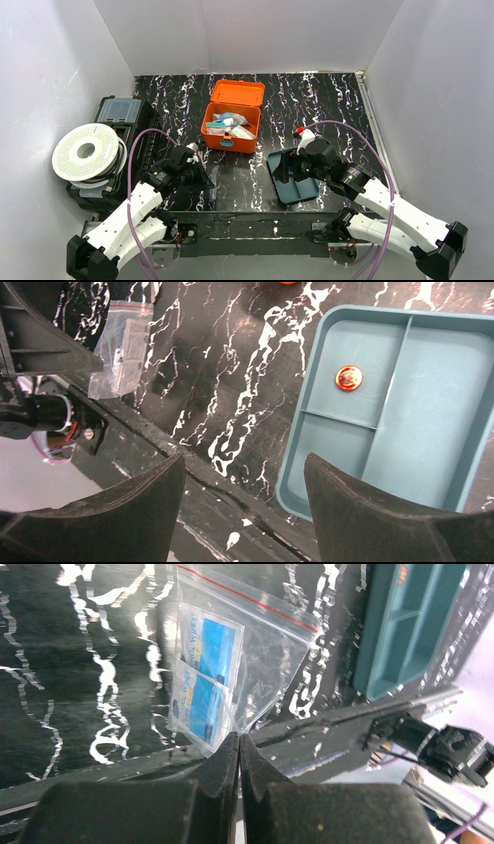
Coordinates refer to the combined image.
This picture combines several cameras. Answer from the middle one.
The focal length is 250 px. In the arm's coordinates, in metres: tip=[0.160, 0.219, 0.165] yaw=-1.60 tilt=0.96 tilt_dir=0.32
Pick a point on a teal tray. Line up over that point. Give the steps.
Teal tray: at (426, 416)
Spot straight below the gripper: (302, 442)
Error right in the image ≈ 0.118 m
Error up in the image ≈ 0.027 m
Image right, in the arm's axes = (cos(yaw), sin(yaw)) = (cos(-1.60), sin(-1.60)) = (-0.029, -1.000)
Image up, in the arm's axes = (-sin(yaw), cos(yaw)) = (1.000, -0.029)
Move = error right · image right + error up · image up = 0.118 · (-0.029, -1.000) + 0.027 · (1.000, -0.029) = (0.024, -0.119) m
Target = tip + move = (0.160, 0.219) + (0.024, -0.119) = (0.184, 0.100) m
Length of the move = √(0.024² + (-0.119)²) = 0.121 m
Already lined up (within 0.02 m)? 0.121 ≥ 0.02, so no
